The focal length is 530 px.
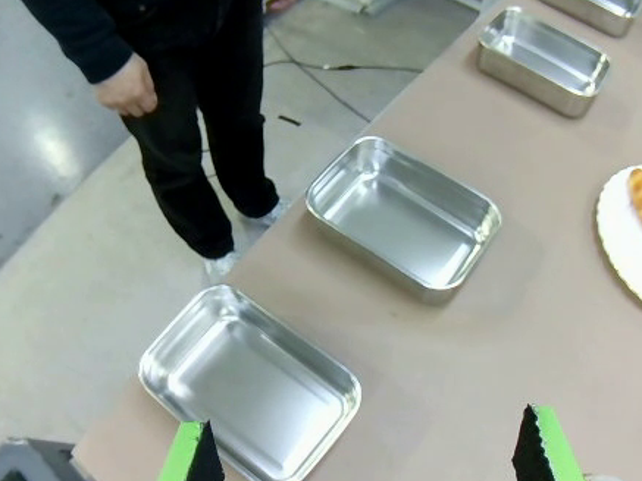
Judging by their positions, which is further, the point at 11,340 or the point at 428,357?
the point at 11,340

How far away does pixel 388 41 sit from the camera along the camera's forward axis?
2.11 metres

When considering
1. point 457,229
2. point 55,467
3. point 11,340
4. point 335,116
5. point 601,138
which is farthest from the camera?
point 335,116

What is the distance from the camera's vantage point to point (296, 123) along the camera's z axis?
1886mm

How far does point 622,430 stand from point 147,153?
3.351 feet

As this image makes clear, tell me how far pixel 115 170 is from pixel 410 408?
1636mm

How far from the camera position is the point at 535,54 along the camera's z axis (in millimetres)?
743

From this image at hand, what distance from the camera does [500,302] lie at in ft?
1.78

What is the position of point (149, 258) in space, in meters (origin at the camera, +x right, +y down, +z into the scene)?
(-0.549, 0.053, 1.646)

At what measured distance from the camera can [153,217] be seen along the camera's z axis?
1723mm

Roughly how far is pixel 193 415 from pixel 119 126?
1709 millimetres

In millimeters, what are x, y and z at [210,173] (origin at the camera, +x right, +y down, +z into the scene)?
(-368, -227, 1755)

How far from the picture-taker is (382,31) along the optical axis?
7.039ft

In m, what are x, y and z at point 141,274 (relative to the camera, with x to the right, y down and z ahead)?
(-0.565, 0.102, 1.617)

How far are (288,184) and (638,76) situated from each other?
3.930 ft

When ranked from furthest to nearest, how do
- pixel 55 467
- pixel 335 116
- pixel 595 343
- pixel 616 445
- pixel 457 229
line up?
pixel 335 116 > pixel 55 467 > pixel 457 229 > pixel 595 343 > pixel 616 445

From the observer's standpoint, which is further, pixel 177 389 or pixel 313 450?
pixel 177 389

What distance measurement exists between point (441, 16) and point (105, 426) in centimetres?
221.3

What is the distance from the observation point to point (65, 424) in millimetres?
1381

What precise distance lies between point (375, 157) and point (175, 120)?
0.57 meters

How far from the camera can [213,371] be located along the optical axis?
0.51 meters

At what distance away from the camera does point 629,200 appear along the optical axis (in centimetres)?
59.2

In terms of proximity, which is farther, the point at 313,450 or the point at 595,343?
the point at 595,343
